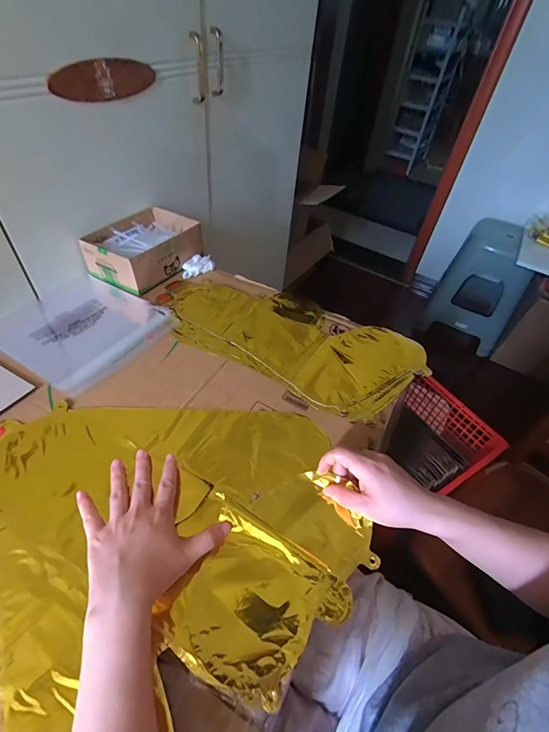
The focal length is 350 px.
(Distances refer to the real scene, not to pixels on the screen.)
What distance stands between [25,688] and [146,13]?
93.8cm

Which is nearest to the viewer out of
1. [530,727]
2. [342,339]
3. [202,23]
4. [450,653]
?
[530,727]

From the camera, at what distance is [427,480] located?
70.0 centimetres

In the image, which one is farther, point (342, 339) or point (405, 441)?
point (405, 441)

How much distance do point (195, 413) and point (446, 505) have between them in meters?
0.303

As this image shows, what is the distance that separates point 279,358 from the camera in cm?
54.3

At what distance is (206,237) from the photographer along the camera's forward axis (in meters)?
0.955

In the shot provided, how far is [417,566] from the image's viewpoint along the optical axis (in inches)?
25.95

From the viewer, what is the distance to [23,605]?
308 mm

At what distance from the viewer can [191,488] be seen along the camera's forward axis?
0.392m

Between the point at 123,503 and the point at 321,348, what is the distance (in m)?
0.351

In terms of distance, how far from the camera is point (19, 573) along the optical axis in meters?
0.323

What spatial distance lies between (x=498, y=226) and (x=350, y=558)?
2.170 meters

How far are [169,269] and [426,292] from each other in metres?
2.055

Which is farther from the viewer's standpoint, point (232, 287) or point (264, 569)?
point (232, 287)

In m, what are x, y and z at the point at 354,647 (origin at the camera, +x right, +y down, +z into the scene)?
(0.101, 0.355, 0.441)

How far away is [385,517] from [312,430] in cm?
13.9

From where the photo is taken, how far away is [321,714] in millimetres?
439

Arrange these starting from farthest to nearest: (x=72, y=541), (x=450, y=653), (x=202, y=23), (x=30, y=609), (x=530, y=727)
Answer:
(x=202, y=23) > (x=450, y=653) > (x=72, y=541) > (x=30, y=609) > (x=530, y=727)

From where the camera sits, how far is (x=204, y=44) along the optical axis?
0.668m

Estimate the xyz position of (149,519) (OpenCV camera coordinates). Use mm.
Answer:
(-120, 148, 338)

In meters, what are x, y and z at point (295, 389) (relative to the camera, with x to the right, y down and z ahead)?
(0.030, 0.034, 0.503)

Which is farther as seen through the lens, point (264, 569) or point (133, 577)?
point (264, 569)
